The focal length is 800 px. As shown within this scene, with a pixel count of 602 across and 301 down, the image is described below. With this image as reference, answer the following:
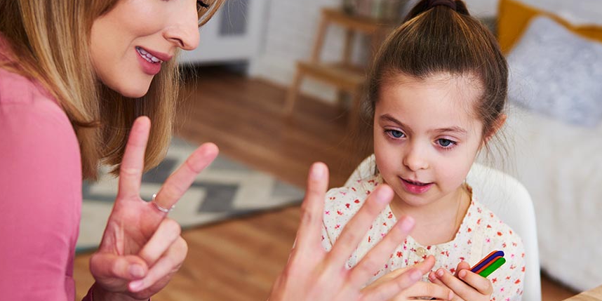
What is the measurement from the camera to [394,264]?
4.23 ft

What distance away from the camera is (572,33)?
333 centimetres

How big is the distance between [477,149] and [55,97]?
69 cm

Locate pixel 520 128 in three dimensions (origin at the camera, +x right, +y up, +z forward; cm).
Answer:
(82, 8, 294)

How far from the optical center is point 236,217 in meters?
3.11

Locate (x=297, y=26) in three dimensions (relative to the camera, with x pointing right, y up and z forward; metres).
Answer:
(-0.02, 0.80, 5.17)

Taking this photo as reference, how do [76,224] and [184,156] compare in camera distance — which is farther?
[184,156]

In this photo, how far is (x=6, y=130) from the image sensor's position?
748 millimetres

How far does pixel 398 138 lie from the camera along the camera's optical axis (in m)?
1.22

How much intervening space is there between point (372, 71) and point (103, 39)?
51 centimetres

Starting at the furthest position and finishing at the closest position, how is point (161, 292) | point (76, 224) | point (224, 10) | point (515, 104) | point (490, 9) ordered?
1. point (224, 10)
2. point (490, 9)
3. point (515, 104)
4. point (161, 292)
5. point (76, 224)

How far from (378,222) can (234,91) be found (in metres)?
3.68

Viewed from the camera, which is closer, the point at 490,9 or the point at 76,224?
the point at 76,224

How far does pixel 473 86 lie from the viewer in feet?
4.06

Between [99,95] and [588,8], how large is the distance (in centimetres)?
326

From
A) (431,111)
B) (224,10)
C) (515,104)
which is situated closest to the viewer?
(431,111)

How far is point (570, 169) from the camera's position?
9.20 feet

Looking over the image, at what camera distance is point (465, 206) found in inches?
52.5

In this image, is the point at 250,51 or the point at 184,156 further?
the point at 250,51

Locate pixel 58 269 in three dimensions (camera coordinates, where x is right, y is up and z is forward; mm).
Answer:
(-229, -113, 771)

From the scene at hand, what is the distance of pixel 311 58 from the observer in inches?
199

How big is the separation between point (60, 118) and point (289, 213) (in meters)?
2.43

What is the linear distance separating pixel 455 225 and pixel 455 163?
16 centimetres
